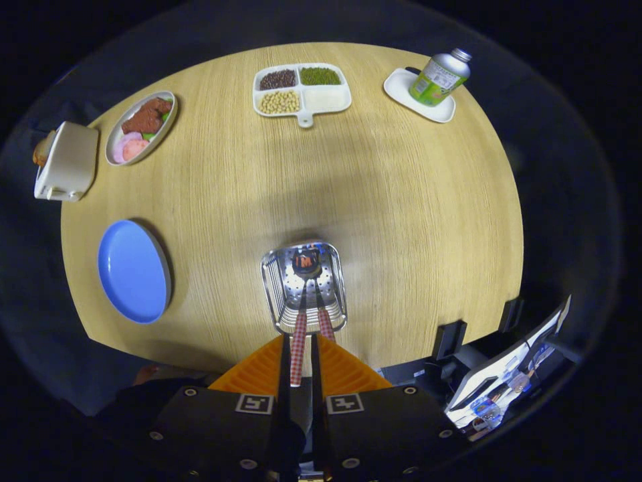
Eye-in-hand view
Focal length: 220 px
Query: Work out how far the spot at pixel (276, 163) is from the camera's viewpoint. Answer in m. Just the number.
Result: 0.292
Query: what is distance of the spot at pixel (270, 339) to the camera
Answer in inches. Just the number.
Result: 12.1
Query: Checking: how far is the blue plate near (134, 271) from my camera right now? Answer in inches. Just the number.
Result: 11.2
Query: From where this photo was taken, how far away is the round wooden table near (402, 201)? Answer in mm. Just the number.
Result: 298
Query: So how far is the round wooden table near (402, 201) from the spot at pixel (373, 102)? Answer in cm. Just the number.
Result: 19.5
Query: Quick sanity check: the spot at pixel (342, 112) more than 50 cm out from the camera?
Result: no
